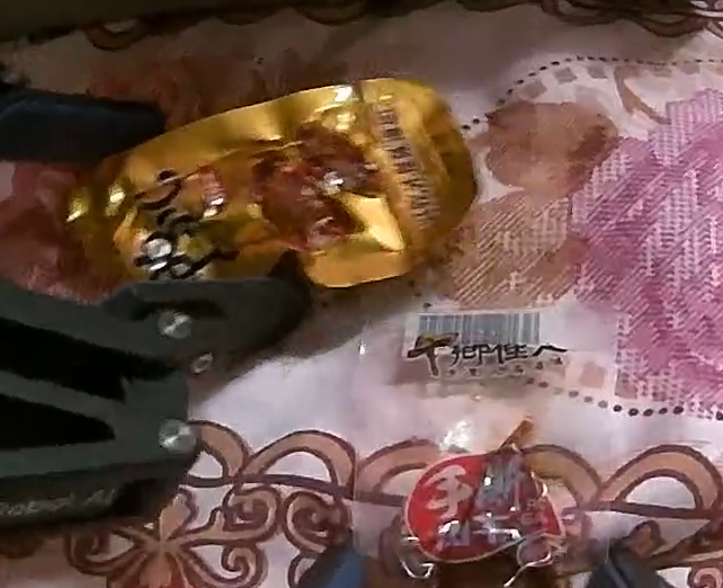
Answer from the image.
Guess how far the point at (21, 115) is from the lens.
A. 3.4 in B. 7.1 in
B
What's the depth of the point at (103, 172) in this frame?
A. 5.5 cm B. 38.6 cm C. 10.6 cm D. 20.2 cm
D
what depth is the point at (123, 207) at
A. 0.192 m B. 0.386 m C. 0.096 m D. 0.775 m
A
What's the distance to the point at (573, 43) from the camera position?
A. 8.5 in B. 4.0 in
A
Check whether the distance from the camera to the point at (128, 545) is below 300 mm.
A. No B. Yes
B
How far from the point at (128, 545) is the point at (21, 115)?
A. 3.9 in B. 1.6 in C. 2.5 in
A
